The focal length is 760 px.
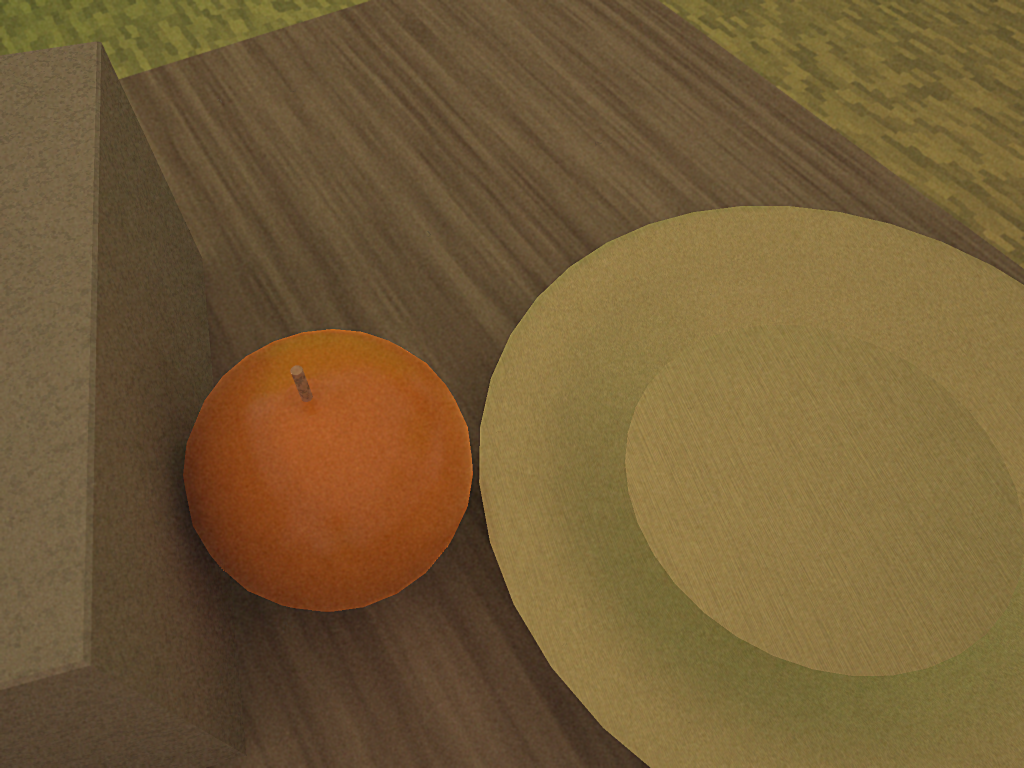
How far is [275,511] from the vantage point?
159mm

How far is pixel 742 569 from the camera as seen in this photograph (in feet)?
0.682

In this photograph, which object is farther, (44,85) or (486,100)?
(486,100)

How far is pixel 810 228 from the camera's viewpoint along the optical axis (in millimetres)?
266

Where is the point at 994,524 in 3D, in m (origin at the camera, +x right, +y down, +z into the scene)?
(0.137, 0.040, 0.216)

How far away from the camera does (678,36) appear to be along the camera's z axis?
36.0 centimetres

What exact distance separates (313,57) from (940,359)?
0.946ft

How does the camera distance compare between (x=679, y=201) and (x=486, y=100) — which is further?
(x=486, y=100)

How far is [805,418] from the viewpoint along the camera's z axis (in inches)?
9.28

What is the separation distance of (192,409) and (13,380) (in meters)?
0.069

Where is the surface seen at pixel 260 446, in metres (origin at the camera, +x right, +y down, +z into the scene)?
(-0.053, 0.013, 0.161)

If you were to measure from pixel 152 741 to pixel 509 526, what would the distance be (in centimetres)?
9.3

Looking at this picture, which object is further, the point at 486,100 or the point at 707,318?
the point at 486,100

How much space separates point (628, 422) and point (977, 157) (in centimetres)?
168.7

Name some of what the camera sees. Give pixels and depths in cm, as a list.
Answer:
- plate (771, 492): 22.1 cm

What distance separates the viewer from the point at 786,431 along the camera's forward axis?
0.764 feet

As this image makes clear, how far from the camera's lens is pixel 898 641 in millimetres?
197

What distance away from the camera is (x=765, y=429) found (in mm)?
233
